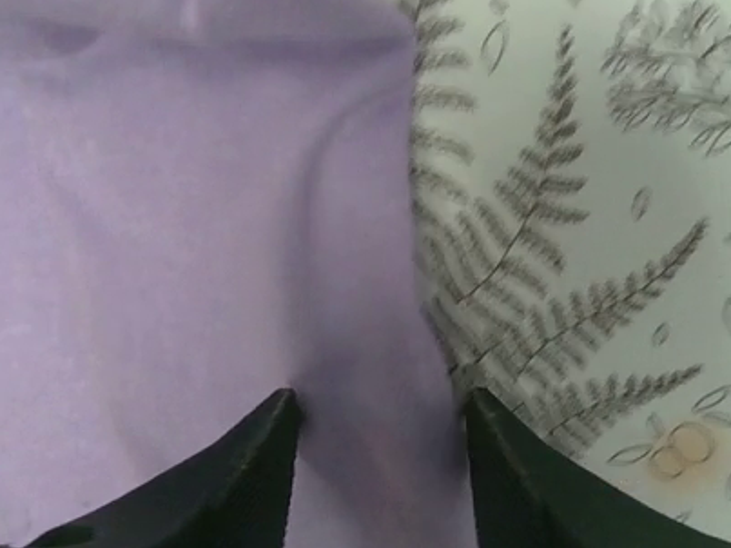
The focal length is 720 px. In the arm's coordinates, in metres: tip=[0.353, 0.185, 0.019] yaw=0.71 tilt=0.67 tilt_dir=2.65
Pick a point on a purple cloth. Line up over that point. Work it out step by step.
Purple cloth: at (109, 200)
Where the gripper would land: (382, 402)
Offset right in the picture ≈ -0.065 m
Offset up in the picture ≈ 0.040 m
Picture right, in the arm's axes = (cos(yaw), sin(yaw)) = (cos(0.71), sin(0.71)) = (0.758, 0.652)
Picture up, in the arm's axes = (-sin(yaw), cos(yaw)) = (-0.652, 0.758)
Move = offset right · picture right + offset up · picture up = -0.065 · (0.758, 0.652) + 0.040 · (-0.652, 0.758) = (-0.075, -0.012) m
Target = tip + move = (0.353, 0.185) + (-0.075, -0.012) = (0.278, 0.173) m
Distance to move = √((-0.075)² + (-0.012)²) = 0.076 m
Lined up already (within 0.02 m)? 0.076 ≥ 0.02, so no
